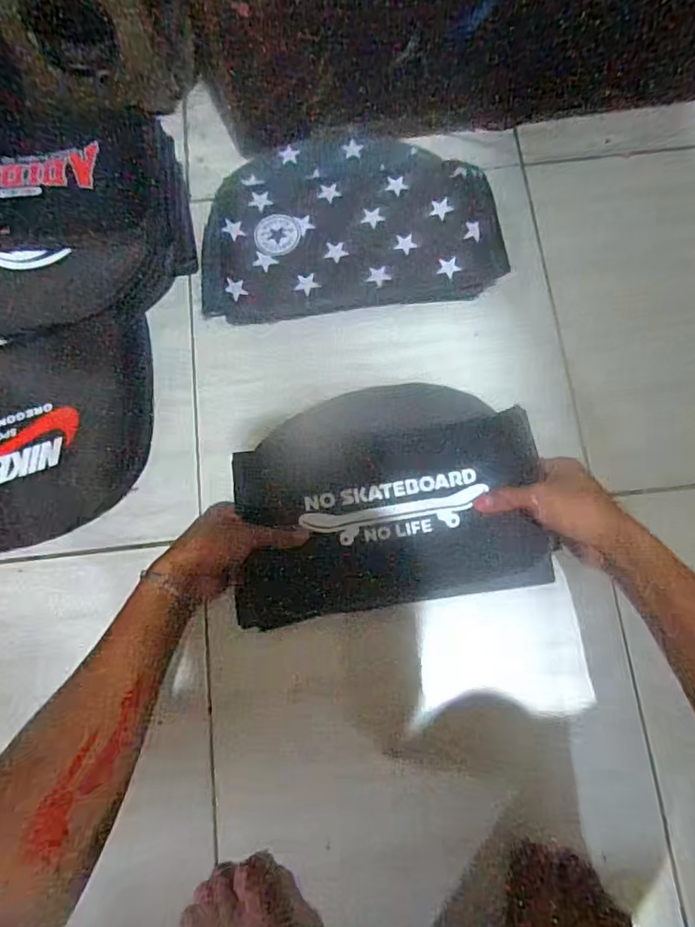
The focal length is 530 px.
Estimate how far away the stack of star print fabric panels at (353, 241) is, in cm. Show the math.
Opposite edges: (202, 241), (496, 207)
True size ~ 32.9 cm
Size in the image = sqrt((496 - 202)**2 + (241 - 207)**2) = 296 px
Distance = focal length * true size / size in the image = 530 * 32.9 / 296 = 58.9 cm
